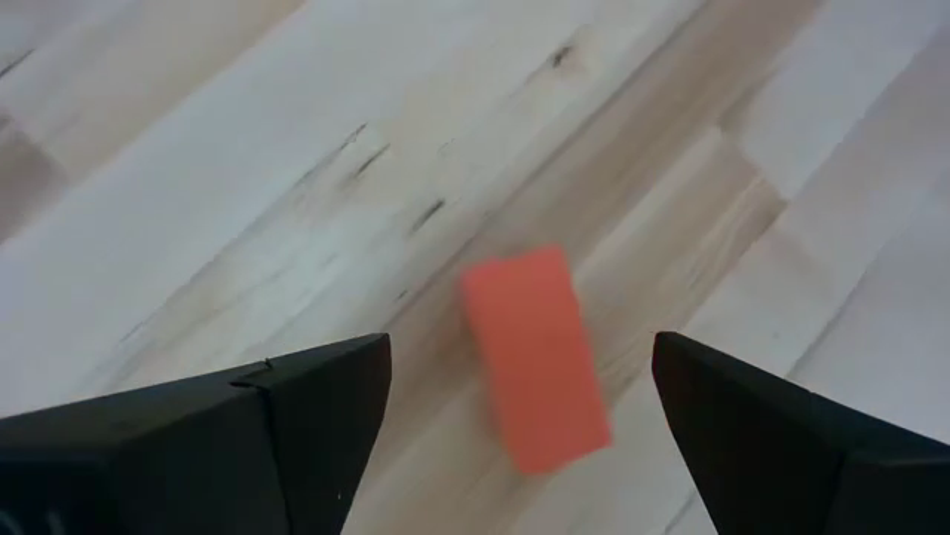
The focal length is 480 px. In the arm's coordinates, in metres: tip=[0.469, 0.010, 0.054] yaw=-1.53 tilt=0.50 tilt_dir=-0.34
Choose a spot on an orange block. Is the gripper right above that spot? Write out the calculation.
Orange block: pixel (523, 306)
Going straight down, the gripper lands at: (498, 351)
Error right in the image: about 0.007 m
Error up in the image: about 0.012 m
Image right, in the arm's axes = (cos(yaw), sin(yaw)) = (cos(-1.53), sin(-1.53)) = (0.041, -0.999)
Image up, in the arm's axes = (-sin(yaw), cos(yaw)) = (0.999, 0.041)
Move = error right * image right + error up * image up = 0.007 * (0.041, -0.999) + 0.012 * (0.999, 0.041) = (0.012, -0.007) m
Goal = tip + move = (0.469, 0.010) + (0.012, -0.007) = (0.481, 0.003) m
Distance to move = sqrt(0.012^2 + (-0.007)^2) = 0.014 m
Lined up (within 0.02 m)? 0.014 < 0.02, so yes
